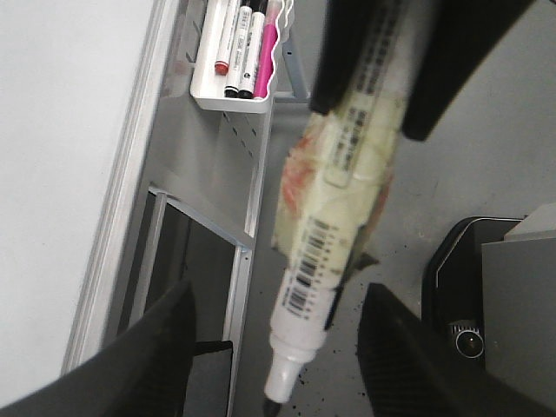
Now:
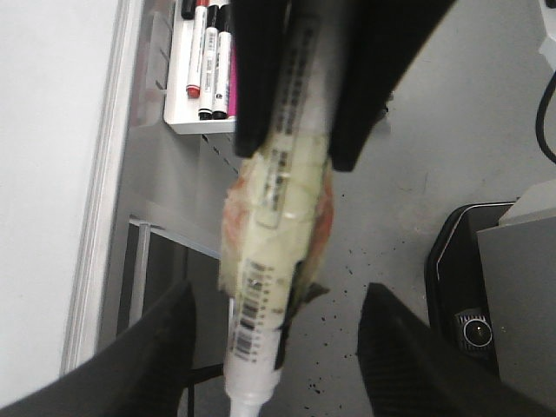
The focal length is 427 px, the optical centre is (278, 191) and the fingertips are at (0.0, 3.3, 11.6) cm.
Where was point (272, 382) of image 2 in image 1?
[319, 342]
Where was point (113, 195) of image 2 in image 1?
[141, 158]
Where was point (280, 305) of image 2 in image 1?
[338, 266]
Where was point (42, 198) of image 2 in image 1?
[71, 152]
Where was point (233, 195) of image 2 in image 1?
[296, 154]
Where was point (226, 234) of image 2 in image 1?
[284, 193]
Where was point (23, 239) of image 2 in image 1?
[51, 189]
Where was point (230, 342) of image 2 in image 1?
[282, 298]
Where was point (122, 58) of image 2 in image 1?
[160, 24]
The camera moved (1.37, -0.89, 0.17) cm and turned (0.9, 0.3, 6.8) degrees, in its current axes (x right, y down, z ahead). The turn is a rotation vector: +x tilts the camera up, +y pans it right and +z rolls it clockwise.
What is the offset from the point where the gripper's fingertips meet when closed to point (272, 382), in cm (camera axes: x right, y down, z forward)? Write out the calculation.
Match in image 1: (319, 342)
Lens distortion: small
Corrected for the turn = (319, 342) rotated by (-0.9, -0.3, -6.8) degrees = (335, 344)
Disparity in x = 335 − 272 = 63 px
Pixels from centre = 335 − 278 = 57 px
Depth = (focal length × move right − pixels from centre × move ahead) ÷ disparity = (427 × 1.37 − 57 × 0.17) ÷ 63 = (584.99 − 9.69) ÷ 63 = 575.3 ÷ 63 = 9.1 cm
Right of the camera = (x − centre x) × depth ÷ focal length = (272 − 278) × 9.1 ÷ 427 = -0.1 cm
Down from the camera = (y − centre y) × depth ÷ focal length = (382 − 191) × 9.1 ÷ 427 = 4.1 cm
Offset = (right, down, depth) − fingertips = (-0.1, 4.1, 9.1) − (0.0, 3.3, 11.6) = (-0.1, 0.8, -2.5) cm
Between the fingers? maybe
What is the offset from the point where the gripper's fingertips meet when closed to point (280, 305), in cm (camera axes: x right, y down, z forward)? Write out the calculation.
Match in image 1: (338, 266)
Lens distortion: small
Corrected for the turn = (338, 266) rotated by (-0.9, -0.3, -6.8) degrees = (345, 265)
Disparity in x = 345 − 280 = 65 px
Pixels from centre = 345 − 278 = 67 px
Depth = (focal length × move right − pixels from centre × move ahead) ÷ disparity = (427 × 1.37 − 67 × 0.17) ÷ 65 = (584.99 − 11.39) ÷ 65 = 573.6 ÷ 65 = 8.8 cm
Right of the camera = (x − centre x) × depth ÷ focal length = (280 − 278) × 8.8 ÷ 427 = 0.0 cm
Down from the camera = (y − centre y) × depth ÷ focal length = (305 − 191) × 8.8 ÷ 427 = 2.3 cm
Offset = (right, down, depth) − fingertips = (0.0, 2.3, 8.8) − (0.0, 3.3, 11.6) = (0.0, -1.0, -2.8) cm
Between the fingers? no
